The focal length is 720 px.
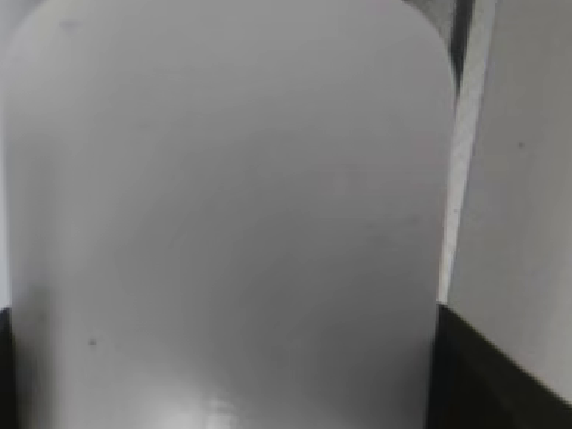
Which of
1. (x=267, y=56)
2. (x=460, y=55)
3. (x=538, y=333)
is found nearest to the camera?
(x=267, y=56)

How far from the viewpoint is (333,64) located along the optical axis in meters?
0.098

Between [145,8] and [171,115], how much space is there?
1.5 cm

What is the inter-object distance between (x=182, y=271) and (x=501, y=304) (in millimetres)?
101

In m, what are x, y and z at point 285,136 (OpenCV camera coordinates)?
(0.000, -0.011, 0.098)

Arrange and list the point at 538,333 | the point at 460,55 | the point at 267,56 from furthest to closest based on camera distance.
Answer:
the point at 538,333, the point at 460,55, the point at 267,56

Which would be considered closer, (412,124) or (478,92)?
(412,124)

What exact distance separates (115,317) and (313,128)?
0.126 ft

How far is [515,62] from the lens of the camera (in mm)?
157

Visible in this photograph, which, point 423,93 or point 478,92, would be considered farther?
point 478,92

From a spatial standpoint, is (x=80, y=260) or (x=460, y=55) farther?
(x=460, y=55)

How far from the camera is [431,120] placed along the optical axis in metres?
0.100

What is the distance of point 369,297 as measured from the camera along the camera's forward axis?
4.09 inches

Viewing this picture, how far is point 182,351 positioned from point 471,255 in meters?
0.090

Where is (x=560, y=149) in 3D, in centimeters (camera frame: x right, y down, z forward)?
(6.0, -1.4, 16.4)

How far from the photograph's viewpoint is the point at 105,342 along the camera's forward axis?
102 millimetres

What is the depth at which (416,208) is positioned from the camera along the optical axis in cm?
10.2

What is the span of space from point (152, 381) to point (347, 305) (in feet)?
0.098

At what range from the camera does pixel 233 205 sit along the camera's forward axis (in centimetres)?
9.9

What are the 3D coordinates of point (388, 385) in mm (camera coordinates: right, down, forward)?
(15, 25, 107)

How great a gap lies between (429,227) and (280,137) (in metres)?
0.025

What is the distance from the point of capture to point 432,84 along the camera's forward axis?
0.327 feet

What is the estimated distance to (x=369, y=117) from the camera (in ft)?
0.325
